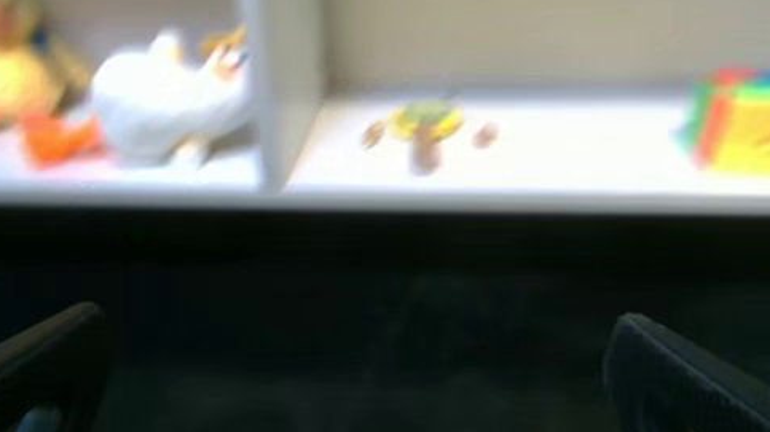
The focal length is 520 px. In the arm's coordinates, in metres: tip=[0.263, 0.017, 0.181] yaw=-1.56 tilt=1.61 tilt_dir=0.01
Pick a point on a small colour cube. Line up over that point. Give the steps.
Small colour cube: pixel (764, 113)
Where the gripper would land: below the image
Gap right in the image ≈ 0.220 m
Gap up in the image ≈ 0.199 m
Image right, in the arm's axes = (cos(yaw), sin(yaw)) = (cos(-1.56), sin(-1.56)) = (0.011, -1.000)
Image up, in the arm's axes = (-sin(yaw), cos(yaw)) = (1.000, 0.011)
Move = gap right × image right + gap up × image up = 0.220 × (0.011, -1.000) + 0.199 × (1.000, 0.011) = (0.201, -0.218) m
Target = tip + move = (0.263, 0.017) + (0.201, -0.218) = (0.464, -0.201) m
Length of the move = √(0.201² + (-0.218)²) = 0.297 m
Lined up to begin with (within 0.02 m)? 0.297 ≥ 0.02, so no
